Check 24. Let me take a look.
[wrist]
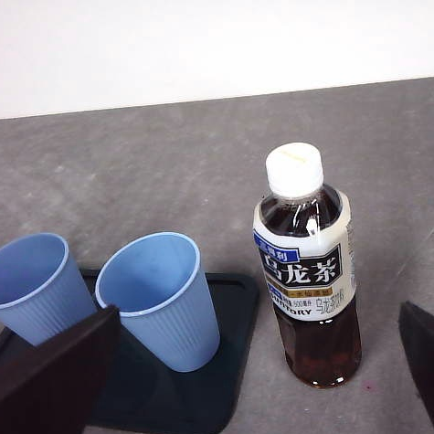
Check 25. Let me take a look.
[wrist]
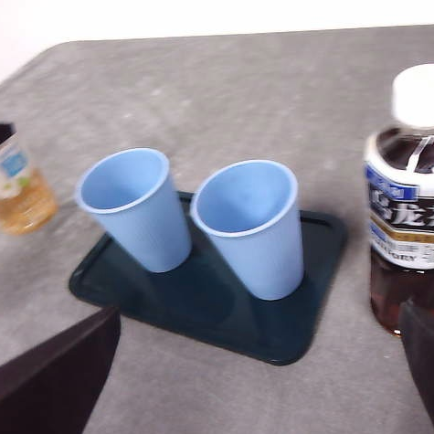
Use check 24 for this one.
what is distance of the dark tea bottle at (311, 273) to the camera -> Estimated at 237 millimetres.
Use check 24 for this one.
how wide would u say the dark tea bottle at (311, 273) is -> 55 millimetres, roughly.
